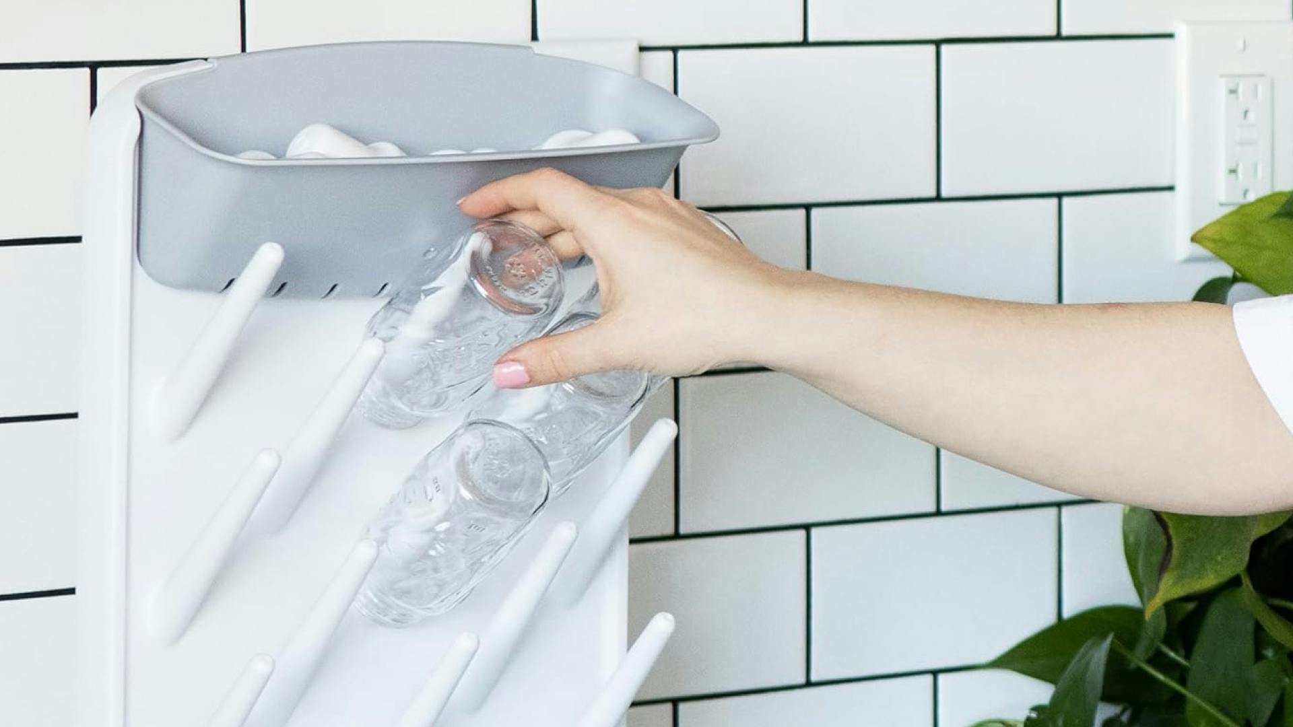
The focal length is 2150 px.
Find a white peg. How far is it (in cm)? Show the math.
Pixel: (316, 439)
Edge pixels: (261, 529), (375, 340)
Size in pixels = sqrt((375 - 261)**2 + (529 - 340)**2) = 221 px
Real size ~ 10.5 cm
Depth = focal length * real size / size in pixels = 2150 * 10.5 / 221 = 102.1 cm
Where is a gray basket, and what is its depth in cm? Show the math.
Pixel: (370, 194)
Edge pixels: (141, 194), (708, 116)
Size in pixels = sqrt((708 - 141)**2 + (194 - 116)**2) = 572 px
Real size ~ 26.9 cm
Depth = focal length * real size / size in pixels = 2150 * 26.9 / 572 = 101.1 cm
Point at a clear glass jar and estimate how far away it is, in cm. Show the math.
Pixel: (452, 522)
Edge pixels: (374, 620), (524, 436)
Size in pixels = sqrt((524 - 374)**2 + (620 - 436)**2) = 237 px
Real size ~ 11.5 cm
Depth = focal length * real size / size in pixels = 2150 * 11.5 / 237 = 104.3 cm
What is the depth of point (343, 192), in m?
0.978
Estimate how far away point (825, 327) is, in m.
1.007
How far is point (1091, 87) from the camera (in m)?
1.334
